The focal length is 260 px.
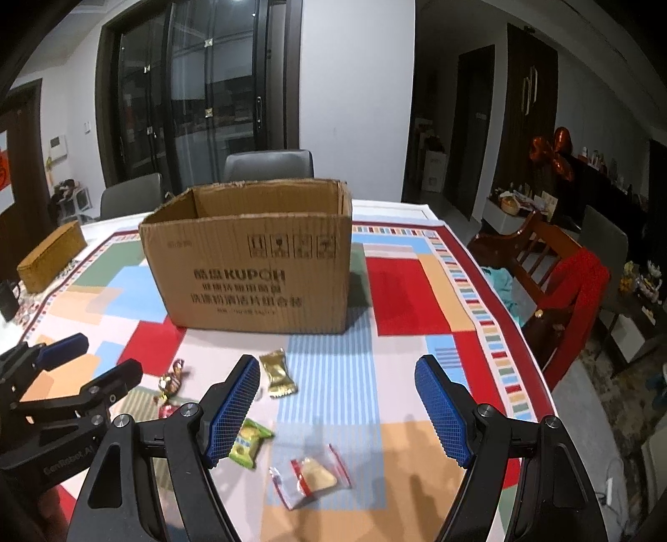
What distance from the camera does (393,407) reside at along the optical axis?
0.764 feet

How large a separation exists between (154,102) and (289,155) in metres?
1.29

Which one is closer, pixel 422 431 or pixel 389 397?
pixel 422 431

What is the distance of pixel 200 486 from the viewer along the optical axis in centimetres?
4.3

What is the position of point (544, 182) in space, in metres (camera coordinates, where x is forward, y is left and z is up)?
(1.774, -2.057, 1.036)

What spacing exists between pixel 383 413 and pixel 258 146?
1.52 meters

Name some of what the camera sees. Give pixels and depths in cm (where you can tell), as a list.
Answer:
- gold packet (278,373): 25.1 cm
- green packet (248,444): 18.4 cm
- red cloth (567,284)

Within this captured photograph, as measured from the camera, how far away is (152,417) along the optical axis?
0.20 m

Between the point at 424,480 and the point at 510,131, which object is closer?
the point at 424,480

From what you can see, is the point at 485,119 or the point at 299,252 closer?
the point at 299,252

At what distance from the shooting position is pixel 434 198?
3.11m

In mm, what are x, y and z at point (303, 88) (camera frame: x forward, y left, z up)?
(1031, 176, 1025)

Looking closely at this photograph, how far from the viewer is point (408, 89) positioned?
3.342 ft

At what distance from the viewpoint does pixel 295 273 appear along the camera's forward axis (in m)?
0.25

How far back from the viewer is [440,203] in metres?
2.97

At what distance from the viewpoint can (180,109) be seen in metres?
1.12

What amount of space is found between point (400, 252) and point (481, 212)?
234.7 centimetres

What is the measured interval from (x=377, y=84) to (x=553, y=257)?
2.34 meters
